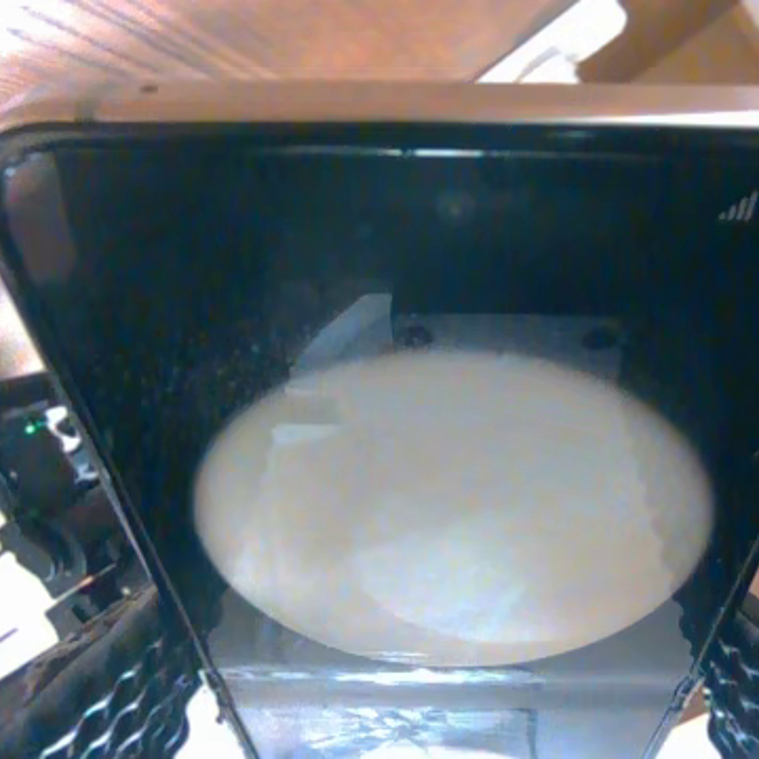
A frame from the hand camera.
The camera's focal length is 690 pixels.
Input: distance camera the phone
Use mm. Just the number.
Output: 64
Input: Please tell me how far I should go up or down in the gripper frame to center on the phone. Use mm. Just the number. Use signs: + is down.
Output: -49
